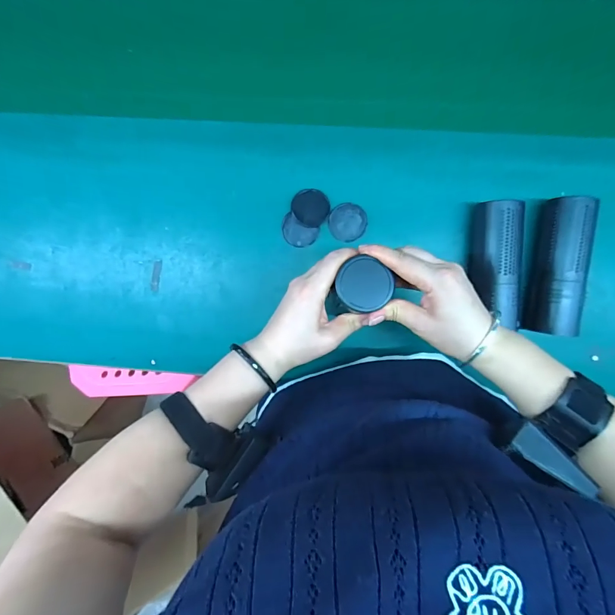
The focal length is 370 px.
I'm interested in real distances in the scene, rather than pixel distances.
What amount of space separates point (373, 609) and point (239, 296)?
1.378 feet

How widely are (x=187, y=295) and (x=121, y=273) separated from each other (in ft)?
0.330

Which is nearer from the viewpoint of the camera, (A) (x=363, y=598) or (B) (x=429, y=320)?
(A) (x=363, y=598)

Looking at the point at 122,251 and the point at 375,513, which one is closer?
the point at 375,513

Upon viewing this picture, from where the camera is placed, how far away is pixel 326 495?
170mm

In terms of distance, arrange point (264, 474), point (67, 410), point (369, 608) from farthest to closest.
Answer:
point (67, 410)
point (264, 474)
point (369, 608)

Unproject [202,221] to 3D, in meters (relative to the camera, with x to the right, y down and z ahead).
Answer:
(-0.145, -0.119, 0.516)

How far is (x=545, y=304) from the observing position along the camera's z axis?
454mm

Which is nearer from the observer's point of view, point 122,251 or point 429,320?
point 429,320

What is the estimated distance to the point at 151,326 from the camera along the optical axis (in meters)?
0.528

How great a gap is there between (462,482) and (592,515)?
5.0 cm

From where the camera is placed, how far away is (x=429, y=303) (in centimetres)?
32.6

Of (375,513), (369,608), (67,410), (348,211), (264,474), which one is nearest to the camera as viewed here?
(369,608)

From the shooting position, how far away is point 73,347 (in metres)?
0.552

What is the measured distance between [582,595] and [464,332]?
0.651 feet

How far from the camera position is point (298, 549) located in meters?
0.146

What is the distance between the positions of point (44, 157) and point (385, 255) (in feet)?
1.606

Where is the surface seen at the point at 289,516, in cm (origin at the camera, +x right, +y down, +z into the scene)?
(-0.8, 9.0, 15.9)

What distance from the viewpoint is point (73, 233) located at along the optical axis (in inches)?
20.85

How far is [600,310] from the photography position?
483mm

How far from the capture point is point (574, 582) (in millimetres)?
138

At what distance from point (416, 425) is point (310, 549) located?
0.145 m

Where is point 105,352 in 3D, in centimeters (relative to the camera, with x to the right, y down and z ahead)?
(-29.5, 6.6, 54.4)
